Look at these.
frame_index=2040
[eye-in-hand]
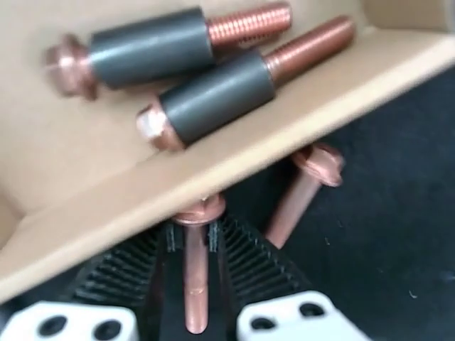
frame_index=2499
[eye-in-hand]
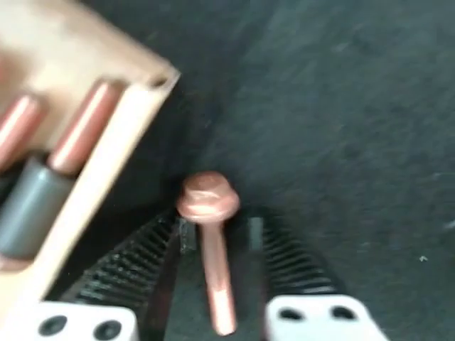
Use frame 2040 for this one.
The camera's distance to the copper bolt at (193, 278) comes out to 4.9 inches.
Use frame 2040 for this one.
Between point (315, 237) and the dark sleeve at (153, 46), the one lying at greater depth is point (315, 237).
